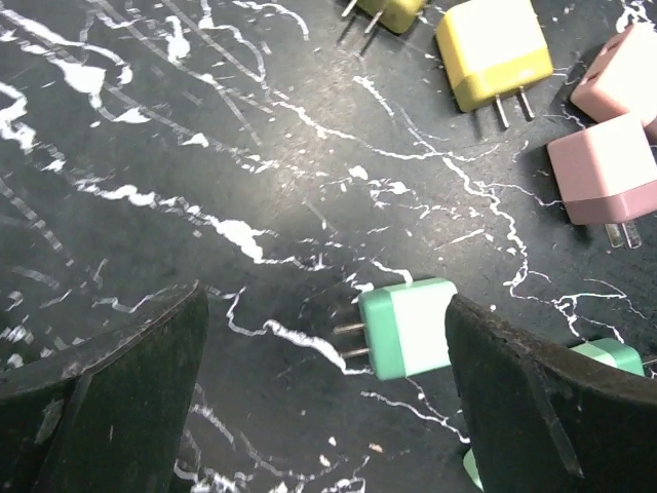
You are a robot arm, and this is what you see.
1. Along the line the hand is pointing, how far ahead of the fingertips does the yellow plug near column 491, row 41 lie?
About 12.1 cm, forward only.
2. Is the gripper to the left of the pink plug near column 606, row 169 in the image?
yep
3. Find the left/right offset of the yellow plug near column 491, row 41 relative to the tips of the gripper.
It's 7.6 cm to the right.
4. Tell me how much farther the gripper must advance to line up with the pink plug near column 606, row 169.
Looks like 7.1 cm.
